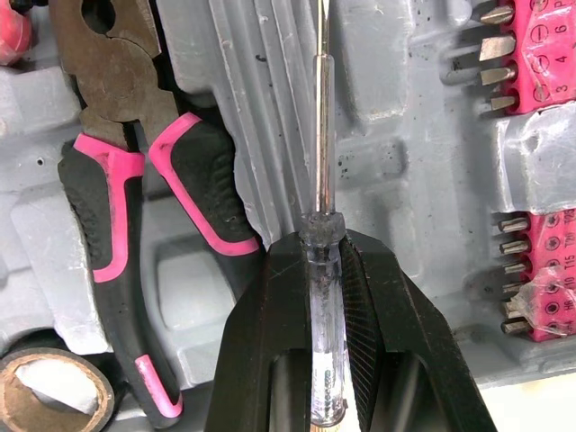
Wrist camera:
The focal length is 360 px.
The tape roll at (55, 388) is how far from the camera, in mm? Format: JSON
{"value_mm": 126}
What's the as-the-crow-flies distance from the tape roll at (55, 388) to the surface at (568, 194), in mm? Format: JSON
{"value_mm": 185}
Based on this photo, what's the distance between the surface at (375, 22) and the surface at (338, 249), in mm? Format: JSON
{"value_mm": 63}
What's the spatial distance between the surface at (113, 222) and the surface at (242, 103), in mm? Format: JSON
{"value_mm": 51}
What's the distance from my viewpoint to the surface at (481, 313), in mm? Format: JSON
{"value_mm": 127}
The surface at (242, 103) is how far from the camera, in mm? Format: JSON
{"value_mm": 99}
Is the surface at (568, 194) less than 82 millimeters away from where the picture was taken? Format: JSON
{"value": false}
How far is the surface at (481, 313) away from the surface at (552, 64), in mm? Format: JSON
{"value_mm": 84}
